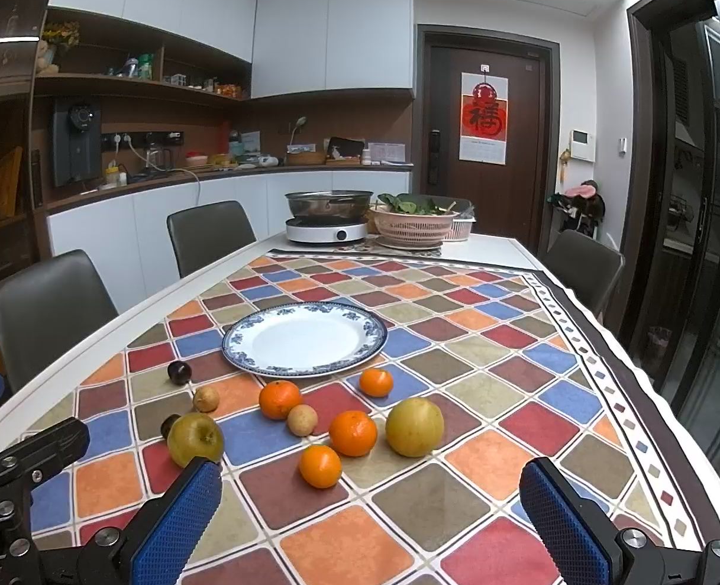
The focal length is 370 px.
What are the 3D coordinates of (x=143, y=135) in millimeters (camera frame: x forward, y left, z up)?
(1545, 1118, 871)

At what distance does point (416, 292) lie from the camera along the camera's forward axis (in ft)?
2.216

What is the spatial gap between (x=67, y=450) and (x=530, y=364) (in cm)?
47.3

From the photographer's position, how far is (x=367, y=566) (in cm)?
18.3

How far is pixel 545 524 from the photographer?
77 mm

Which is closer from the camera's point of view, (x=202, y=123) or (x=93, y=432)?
(x=93, y=432)

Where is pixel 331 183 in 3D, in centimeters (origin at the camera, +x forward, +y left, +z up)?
(217.6, 17.8, 67.7)

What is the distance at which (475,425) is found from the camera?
1.052 ft

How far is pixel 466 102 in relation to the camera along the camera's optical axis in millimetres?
2270

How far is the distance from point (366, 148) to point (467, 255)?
1592 mm

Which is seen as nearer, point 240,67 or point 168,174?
point 168,174

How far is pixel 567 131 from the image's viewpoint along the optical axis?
2017mm

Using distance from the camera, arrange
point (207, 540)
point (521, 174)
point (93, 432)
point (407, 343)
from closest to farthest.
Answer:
point (207, 540)
point (93, 432)
point (407, 343)
point (521, 174)

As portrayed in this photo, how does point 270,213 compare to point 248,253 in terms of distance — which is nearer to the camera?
point 248,253

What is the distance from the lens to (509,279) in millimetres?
791

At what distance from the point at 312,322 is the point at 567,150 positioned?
92.09 inches

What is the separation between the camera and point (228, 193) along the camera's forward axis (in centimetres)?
177.9

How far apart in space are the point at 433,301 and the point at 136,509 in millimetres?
543

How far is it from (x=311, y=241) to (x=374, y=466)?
814 millimetres

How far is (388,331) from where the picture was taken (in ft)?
1.684

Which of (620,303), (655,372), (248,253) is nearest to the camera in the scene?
(248,253)

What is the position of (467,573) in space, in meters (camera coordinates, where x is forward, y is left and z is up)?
(0.174, -0.069, -0.176)

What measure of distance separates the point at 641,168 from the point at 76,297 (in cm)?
245.6
